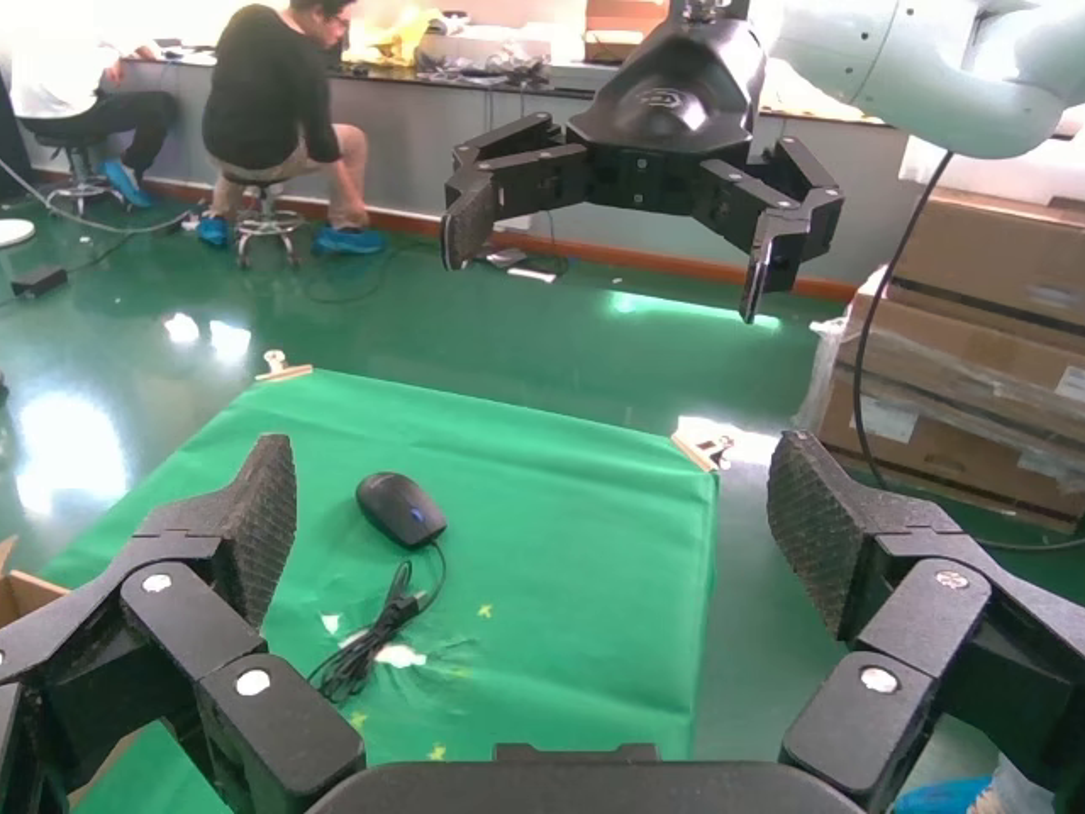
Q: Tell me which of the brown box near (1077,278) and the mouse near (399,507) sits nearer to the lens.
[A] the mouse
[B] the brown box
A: A
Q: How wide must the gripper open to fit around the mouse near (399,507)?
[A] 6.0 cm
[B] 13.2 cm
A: A
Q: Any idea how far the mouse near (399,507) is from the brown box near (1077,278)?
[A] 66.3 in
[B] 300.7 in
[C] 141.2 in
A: A
